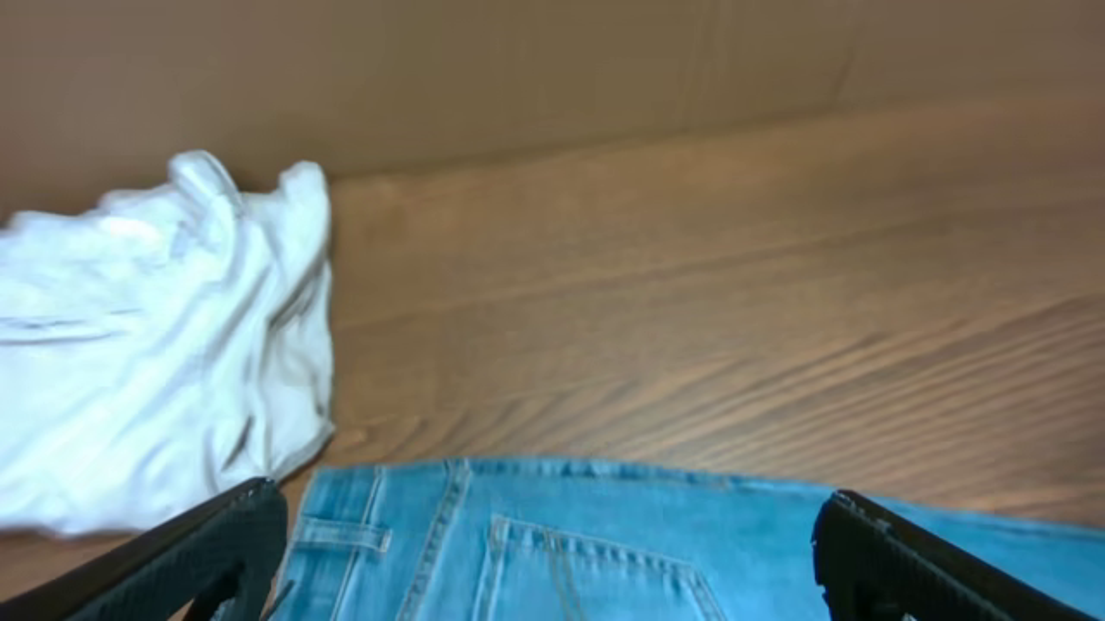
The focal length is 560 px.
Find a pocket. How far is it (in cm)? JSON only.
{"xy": [558, 575], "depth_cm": 29.8}
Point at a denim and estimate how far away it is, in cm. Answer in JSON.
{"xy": [480, 540], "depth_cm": 30.3}
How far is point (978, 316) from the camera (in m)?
0.41
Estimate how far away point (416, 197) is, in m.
0.50
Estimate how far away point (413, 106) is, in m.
0.47
